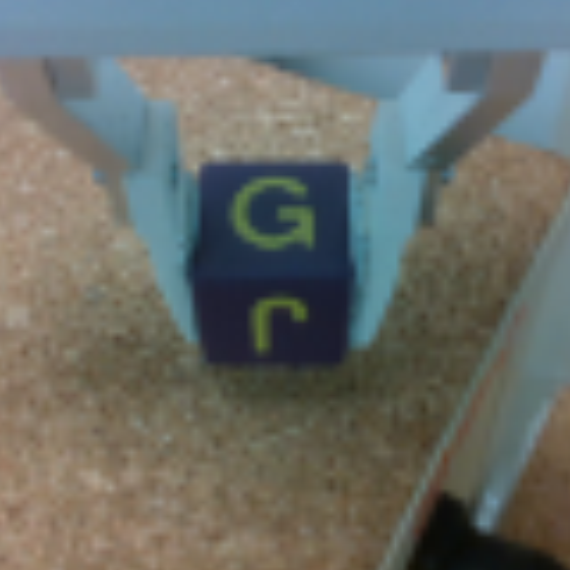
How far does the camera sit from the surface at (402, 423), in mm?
Roughly 195 mm.

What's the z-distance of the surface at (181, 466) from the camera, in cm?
That's 19.6 cm.

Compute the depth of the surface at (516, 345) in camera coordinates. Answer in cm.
About 31.1 cm.

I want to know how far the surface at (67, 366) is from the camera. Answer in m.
Around 0.218 m.

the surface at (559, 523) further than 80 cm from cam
No.

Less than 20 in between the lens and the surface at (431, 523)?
Yes.

